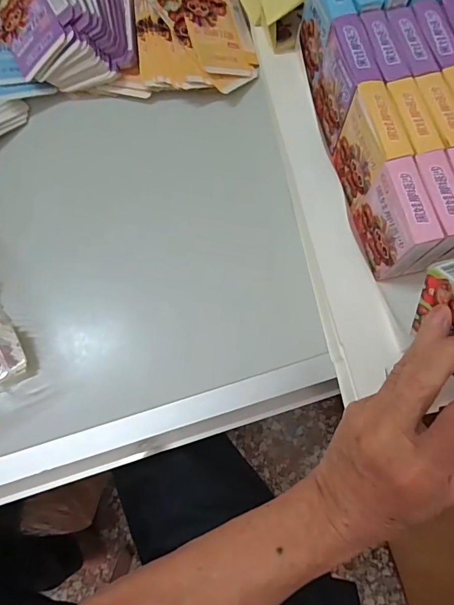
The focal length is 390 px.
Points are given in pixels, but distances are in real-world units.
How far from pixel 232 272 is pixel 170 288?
93 mm

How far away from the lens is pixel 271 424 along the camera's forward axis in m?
1.019

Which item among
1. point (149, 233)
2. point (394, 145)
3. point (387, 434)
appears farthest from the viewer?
point (149, 233)

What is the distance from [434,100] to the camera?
297 mm

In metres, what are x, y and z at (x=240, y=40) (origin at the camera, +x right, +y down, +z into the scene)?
(0.015, -0.301, 0.452)

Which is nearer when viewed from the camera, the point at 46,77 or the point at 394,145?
the point at 394,145

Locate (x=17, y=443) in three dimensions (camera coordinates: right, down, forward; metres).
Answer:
(-0.205, 0.138, 0.386)

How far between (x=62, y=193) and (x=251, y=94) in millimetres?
263

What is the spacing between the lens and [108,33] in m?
0.414

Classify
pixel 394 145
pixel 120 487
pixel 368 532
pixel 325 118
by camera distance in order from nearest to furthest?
pixel 368 532
pixel 394 145
pixel 325 118
pixel 120 487

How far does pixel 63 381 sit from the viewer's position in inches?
16.01

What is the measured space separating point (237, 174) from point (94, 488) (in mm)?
625

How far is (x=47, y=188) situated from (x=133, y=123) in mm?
129

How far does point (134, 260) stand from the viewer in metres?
0.525

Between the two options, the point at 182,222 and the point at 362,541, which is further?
the point at 182,222

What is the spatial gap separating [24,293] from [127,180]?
0.614 ft

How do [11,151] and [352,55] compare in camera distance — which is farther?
[11,151]

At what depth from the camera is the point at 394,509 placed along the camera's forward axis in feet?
0.756

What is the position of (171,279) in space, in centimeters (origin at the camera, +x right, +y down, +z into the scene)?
(-7.8, -3.2, 55.1)

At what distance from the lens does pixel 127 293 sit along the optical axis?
52.4 cm

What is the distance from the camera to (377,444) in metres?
0.230

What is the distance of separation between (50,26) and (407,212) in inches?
16.05

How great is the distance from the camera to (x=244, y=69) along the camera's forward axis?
17.40 inches
